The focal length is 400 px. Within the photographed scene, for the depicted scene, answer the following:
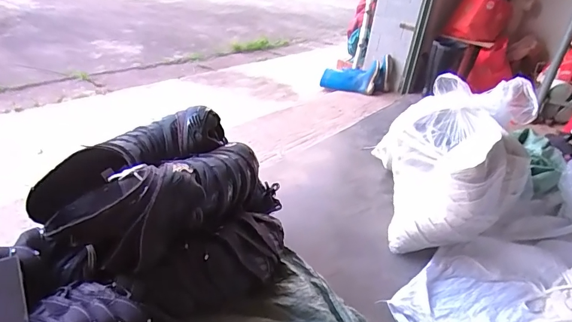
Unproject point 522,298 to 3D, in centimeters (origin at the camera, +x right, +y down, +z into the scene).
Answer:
(65.5, 38.1, 111.9)

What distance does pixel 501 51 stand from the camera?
2529 millimetres

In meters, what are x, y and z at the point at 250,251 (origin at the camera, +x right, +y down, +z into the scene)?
(-0.079, 0.206, 0.916)

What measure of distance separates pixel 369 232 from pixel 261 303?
1.509 feet

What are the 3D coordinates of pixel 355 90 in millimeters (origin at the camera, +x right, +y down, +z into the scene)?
(428, -432, 2479)

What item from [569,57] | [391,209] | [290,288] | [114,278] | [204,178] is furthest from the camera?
[569,57]

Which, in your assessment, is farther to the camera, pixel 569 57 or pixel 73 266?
pixel 569 57

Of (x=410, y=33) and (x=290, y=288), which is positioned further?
(x=410, y=33)

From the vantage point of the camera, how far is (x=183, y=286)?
82.7 cm

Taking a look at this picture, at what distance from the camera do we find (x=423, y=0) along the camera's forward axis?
2.394 metres

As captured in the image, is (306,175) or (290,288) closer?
(290,288)

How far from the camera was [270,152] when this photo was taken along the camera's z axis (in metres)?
1.673

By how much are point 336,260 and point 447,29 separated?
1.925 m

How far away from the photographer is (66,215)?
2.714ft

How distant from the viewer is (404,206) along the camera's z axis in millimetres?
1284

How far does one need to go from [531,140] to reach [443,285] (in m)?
1.052

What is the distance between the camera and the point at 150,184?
78.8 cm

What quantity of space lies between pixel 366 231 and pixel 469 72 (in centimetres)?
180.8

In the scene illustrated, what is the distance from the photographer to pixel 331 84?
2506mm

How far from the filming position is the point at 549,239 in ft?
4.412

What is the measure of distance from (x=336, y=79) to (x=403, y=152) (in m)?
1.233

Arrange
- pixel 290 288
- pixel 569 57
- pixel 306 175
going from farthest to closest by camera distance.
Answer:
pixel 569 57, pixel 306 175, pixel 290 288

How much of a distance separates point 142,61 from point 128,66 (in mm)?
109
